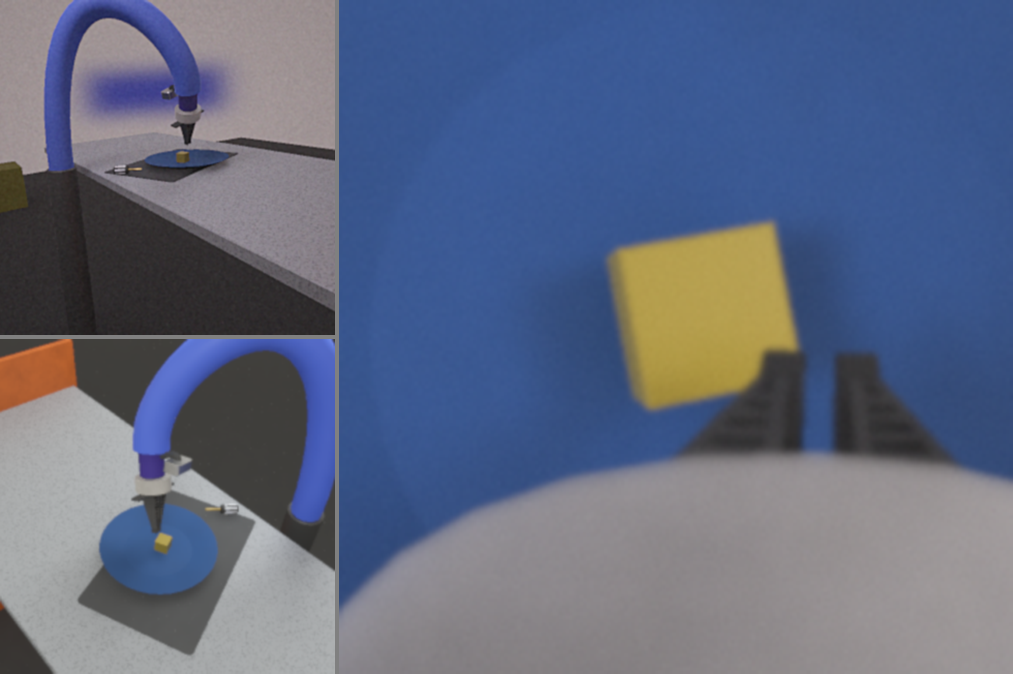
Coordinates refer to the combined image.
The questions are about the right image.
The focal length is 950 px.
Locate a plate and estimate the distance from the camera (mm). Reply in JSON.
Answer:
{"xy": [629, 91], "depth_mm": 203}

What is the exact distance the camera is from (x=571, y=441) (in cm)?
20.4

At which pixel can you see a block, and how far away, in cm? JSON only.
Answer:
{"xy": [701, 311], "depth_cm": 17.6}

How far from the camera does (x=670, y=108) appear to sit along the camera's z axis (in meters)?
0.204

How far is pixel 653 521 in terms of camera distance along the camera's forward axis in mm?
44

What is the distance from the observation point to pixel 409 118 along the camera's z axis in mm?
195
